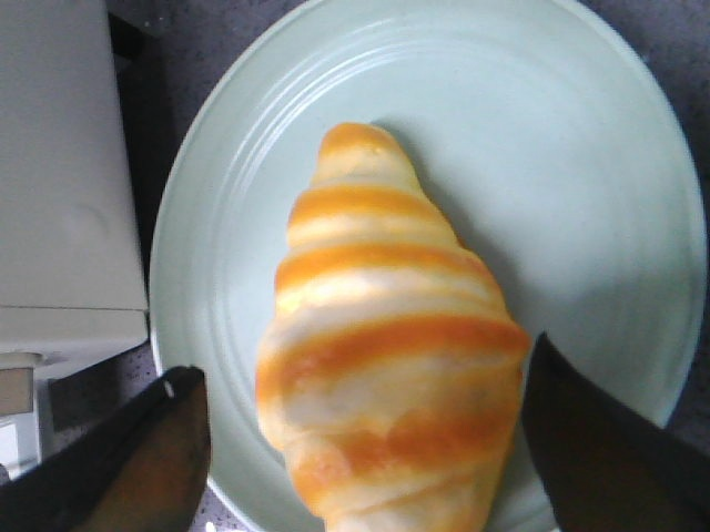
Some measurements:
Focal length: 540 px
Input: By what amount is the spot at (x=340, y=85) deeper than the bread at (x=388, y=355), in m?
Output: 0.09 m
Input: By what amount is the spot at (x=61, y=370) deeper than the spot at (x=523, y=510), in m?
Output: 0.09 m
Input: Estimate the distance between the camera and the spot at (x=457, y=472). [m]
Output: 0.13 m
Input: How far into the scene is the spot at (x=675, y=227), counting from the camera, in m?
Output: 0.14 m
Input: Checking: how far is the spot at (x=290, y=384) from my camera right now, in m?
Output: 0.14 m
